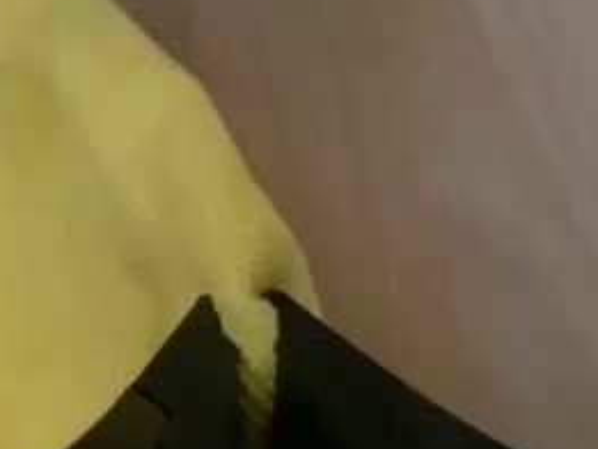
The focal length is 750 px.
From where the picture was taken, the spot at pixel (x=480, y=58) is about 17.0 centimeters away.
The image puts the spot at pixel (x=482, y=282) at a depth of 16.0 centimeters.
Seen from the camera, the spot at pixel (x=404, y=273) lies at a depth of 16.6 centimeters.
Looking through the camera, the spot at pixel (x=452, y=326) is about 16.0 centimeters away.
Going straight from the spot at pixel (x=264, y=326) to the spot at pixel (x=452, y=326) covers 7.5 centimeters.
